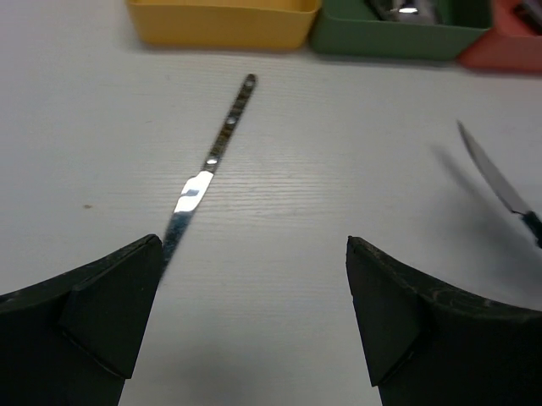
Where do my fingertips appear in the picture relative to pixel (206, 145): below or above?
below
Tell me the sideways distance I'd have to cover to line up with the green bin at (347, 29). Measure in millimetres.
86 millimetres to the right
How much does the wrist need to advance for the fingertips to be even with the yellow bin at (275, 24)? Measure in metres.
approximately 0.261 metres
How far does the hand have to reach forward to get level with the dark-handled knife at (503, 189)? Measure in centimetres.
approximately 16.8 centimetres
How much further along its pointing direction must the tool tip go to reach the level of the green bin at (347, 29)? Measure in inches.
approximately 10.3 inches
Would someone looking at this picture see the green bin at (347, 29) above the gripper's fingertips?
yes
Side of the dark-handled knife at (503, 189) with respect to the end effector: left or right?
right
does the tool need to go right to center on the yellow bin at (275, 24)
yes
